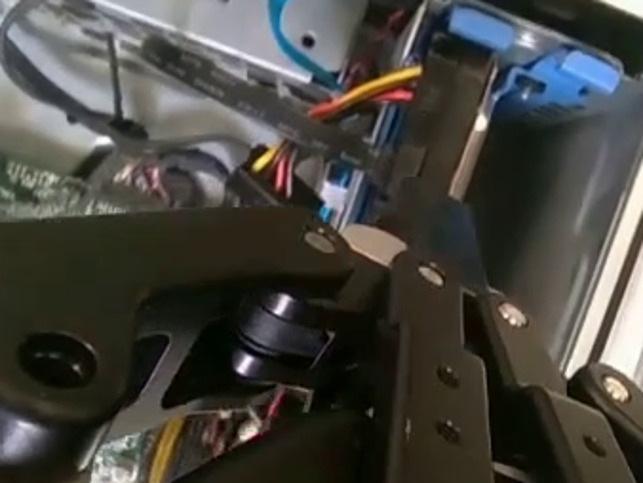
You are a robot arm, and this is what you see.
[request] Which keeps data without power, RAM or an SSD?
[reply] An SSD
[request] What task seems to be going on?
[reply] A gripper is working on parts inside an open computer case.
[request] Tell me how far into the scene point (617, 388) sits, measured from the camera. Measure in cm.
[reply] 11.3 centimeters
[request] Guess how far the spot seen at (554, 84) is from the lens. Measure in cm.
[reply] 22.6 centimeters
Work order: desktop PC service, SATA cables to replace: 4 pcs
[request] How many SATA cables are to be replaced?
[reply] The work order lists 4 pcs to be replaced.
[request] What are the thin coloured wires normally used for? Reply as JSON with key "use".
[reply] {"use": "carrying electrical power"}
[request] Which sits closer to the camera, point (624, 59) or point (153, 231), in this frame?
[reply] point (153, 231)
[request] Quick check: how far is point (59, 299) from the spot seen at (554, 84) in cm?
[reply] 18.4 centimeters
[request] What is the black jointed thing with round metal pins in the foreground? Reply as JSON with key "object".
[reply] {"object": "robot gripper"}
